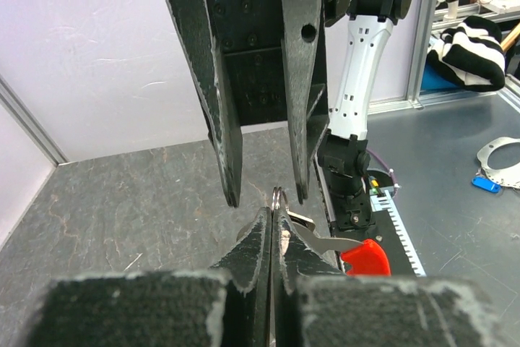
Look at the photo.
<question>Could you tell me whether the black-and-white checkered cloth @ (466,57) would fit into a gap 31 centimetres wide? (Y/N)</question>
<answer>Y.</answer>
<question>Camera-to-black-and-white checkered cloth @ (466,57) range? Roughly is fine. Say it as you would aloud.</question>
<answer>Seventy-six centimetres.</answer>
